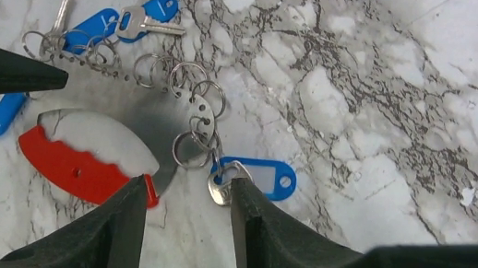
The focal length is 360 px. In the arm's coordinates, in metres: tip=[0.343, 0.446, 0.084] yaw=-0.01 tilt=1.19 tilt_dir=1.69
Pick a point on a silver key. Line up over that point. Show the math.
Silver key: pixel (140, 22)
Going straight down, the gripper lands at: (224, 200)
Gap right in the image ≈ -0.054 m
Gap up in the image ≈ 0.123 m
Image right, in the arm's axes = (cos(yaw), sin(yaw)) = (cos(-0.01), sin(-0.01)) = (1.000, -0.010)
Image up, in the arm's axes = (-sin(yaw), cos(yaw)) = (0.010, 1.000)
Move = gap right × image right + gap up × image up = -0.054 × (1.000, -0.010) + 0.123 × (0.010, 1.000) = (-0.053, 0.124) m
Target = tip + move = (0.343, 0.446) + (-0.053, 0.124) = (0.290, 0.570) m
Distance to move = √((-0.053)² + 0.124²) = 0.135 m
Lined up before moving (within 0.02 m)? 0.135 ≥ 0.02, so no
